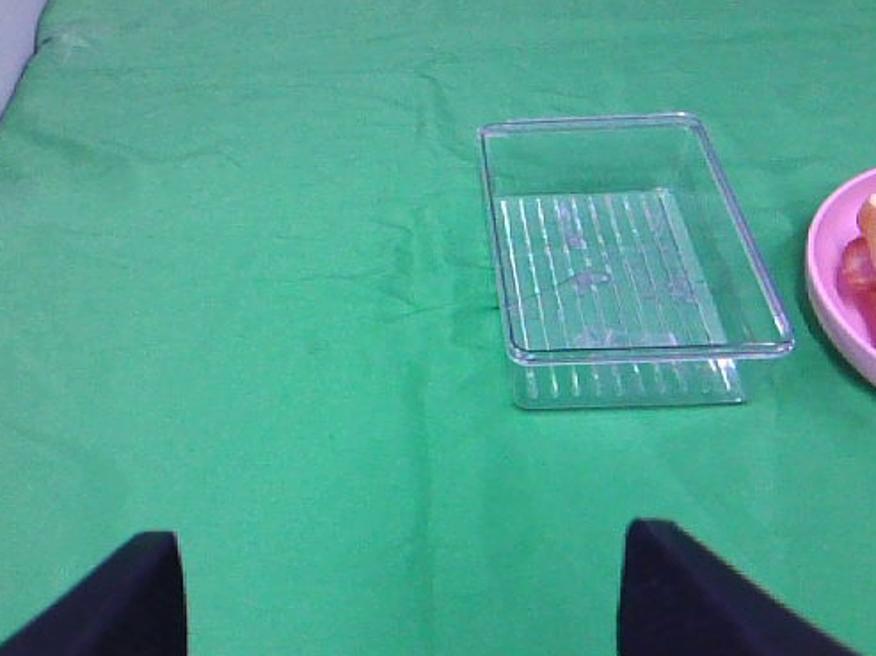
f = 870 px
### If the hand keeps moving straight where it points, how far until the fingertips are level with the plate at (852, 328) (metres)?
0.344 metres

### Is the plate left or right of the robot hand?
right

